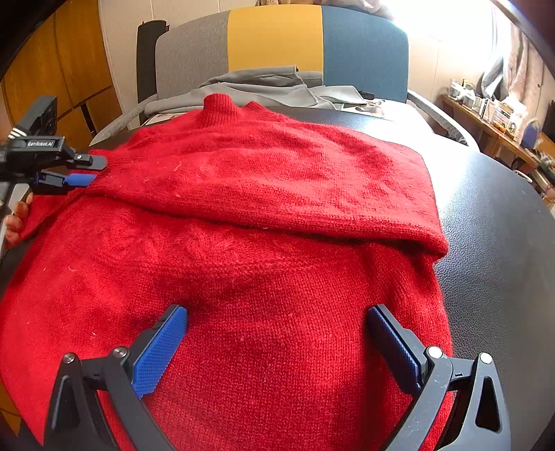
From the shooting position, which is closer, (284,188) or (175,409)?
(175,409)

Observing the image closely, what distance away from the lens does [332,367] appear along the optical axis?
0.084 metres

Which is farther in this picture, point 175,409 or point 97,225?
point 97,225

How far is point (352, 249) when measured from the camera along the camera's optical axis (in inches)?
4.70

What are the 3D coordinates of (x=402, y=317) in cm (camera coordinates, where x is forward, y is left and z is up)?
(9.3, -6.5, -4.0)

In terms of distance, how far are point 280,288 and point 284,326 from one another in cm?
2.0

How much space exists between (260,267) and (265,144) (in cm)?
13.7

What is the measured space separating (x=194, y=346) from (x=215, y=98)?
1.003ft

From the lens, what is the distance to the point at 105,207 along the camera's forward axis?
6.11 inches

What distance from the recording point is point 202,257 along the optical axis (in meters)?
0.115

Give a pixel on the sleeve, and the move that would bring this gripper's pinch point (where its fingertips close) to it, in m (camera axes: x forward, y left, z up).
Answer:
(264, 194), offset (0.002, 0.009, 0.066)

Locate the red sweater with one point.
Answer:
(264, 312)

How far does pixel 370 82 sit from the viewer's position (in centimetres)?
61.5

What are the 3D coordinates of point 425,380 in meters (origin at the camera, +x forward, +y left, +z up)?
(0.049, -0.051, -0.048)

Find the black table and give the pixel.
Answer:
(503, 226)

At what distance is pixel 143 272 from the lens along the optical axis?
0.115 m

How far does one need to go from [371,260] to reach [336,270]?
22 mm

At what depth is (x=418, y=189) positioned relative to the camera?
14.0 centimetres

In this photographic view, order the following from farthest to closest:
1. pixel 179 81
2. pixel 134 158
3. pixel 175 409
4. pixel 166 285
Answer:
pixel 179 81
pixel 134 158
pixel 166 285
pixel 175 409

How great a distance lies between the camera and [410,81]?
0.748 metres
